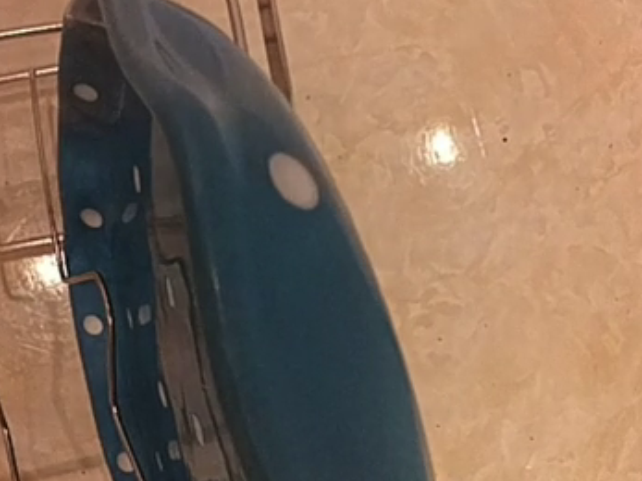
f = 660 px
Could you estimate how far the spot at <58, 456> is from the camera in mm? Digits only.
238
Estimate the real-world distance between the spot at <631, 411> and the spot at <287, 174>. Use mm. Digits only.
313
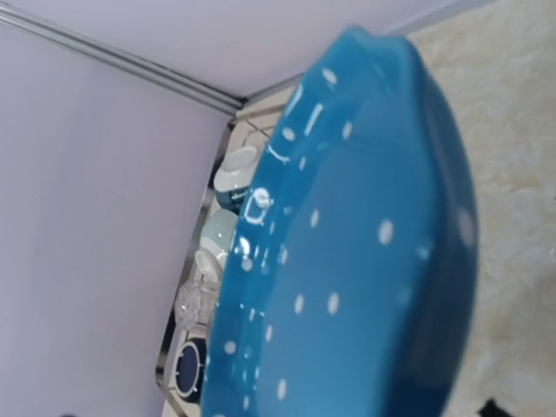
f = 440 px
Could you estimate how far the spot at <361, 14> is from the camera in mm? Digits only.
571
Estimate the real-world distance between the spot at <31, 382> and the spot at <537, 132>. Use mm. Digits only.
868
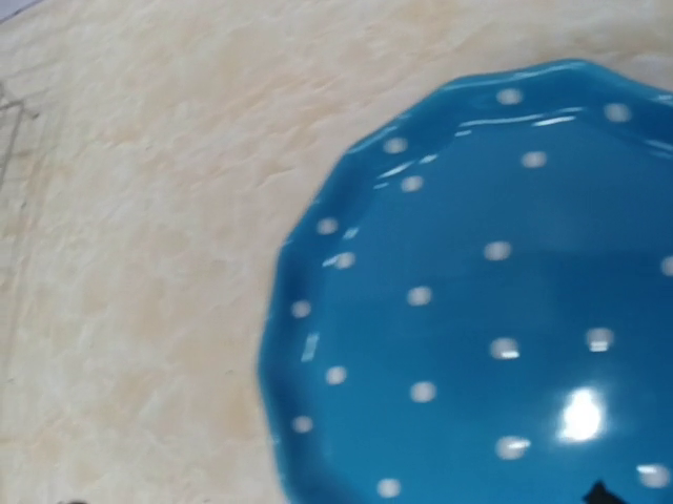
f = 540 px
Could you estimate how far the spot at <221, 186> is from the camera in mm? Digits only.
333
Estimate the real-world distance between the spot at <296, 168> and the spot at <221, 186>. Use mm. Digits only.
53
